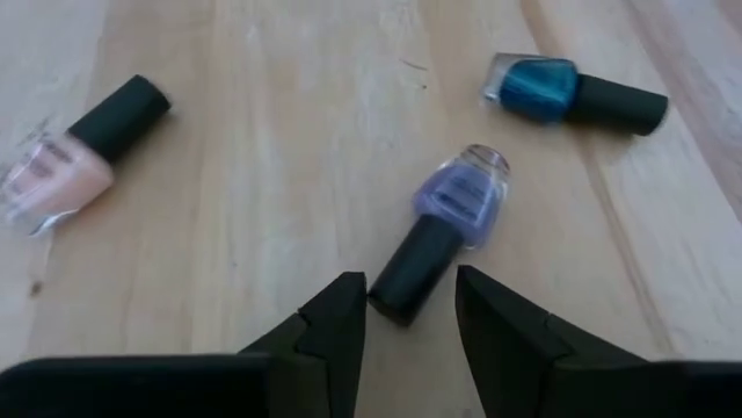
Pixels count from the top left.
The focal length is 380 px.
Which is horizontally closer to the right edge of the image, the nail polish bottle seen at x=60, y=175 or the black cylindrical cap seen at x=408, y=279?
The black cylindrical cap
Working up from the photo's lower edge, would the nail polish bottle seen at x=60, y=175 be met sooner than the black cylindrical cap seen at x=408, y=279?
No
Copying the photo's arrangement of the black cylindrical cap seen at x=408, y=279 and the nail polish bottle seen at x=60, y=175 onto a shelf, which side would the black cylindrical cap seen at x=408, y=279 occupy, right or left?
Right
